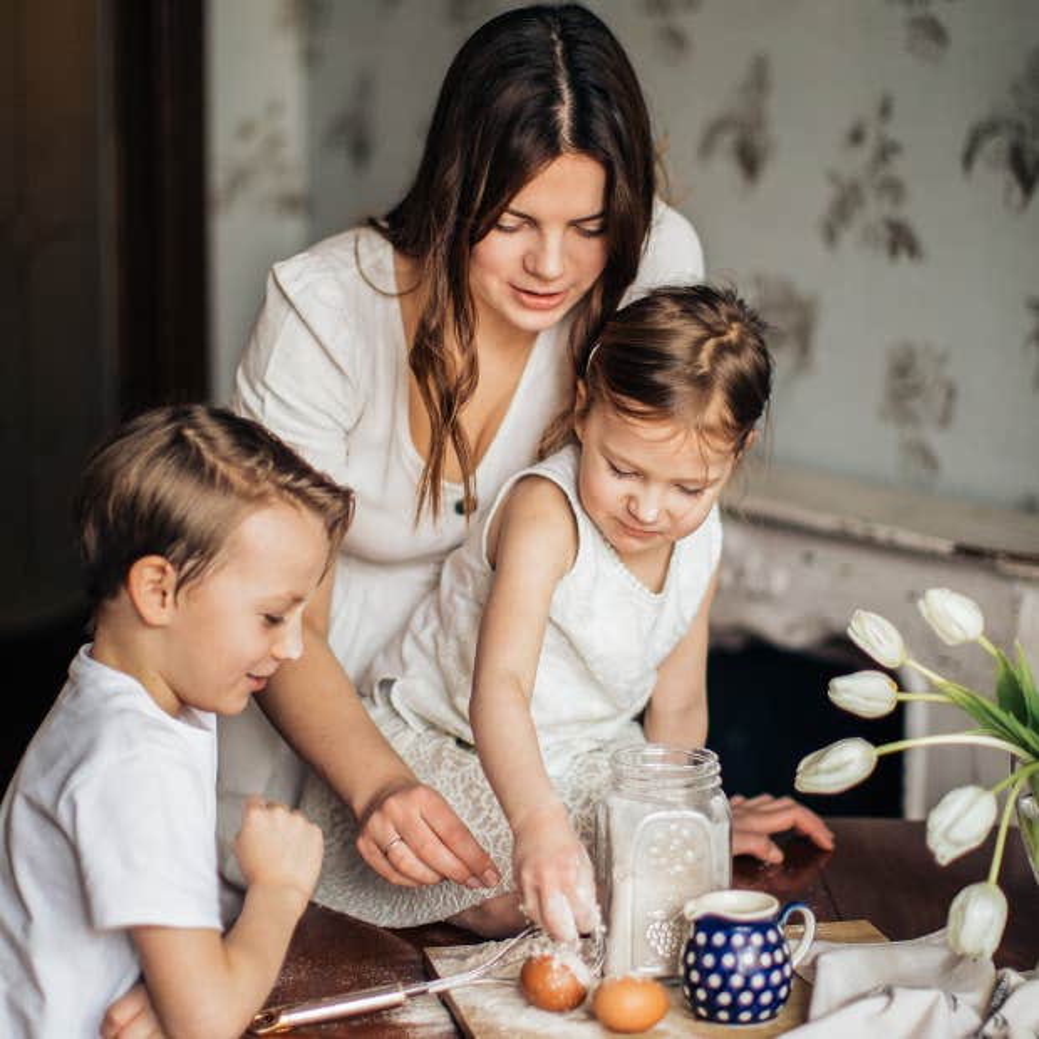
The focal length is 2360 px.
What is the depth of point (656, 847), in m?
1.762
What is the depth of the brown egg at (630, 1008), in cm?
164.3
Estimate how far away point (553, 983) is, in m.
1.672
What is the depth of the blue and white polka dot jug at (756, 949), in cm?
165.5
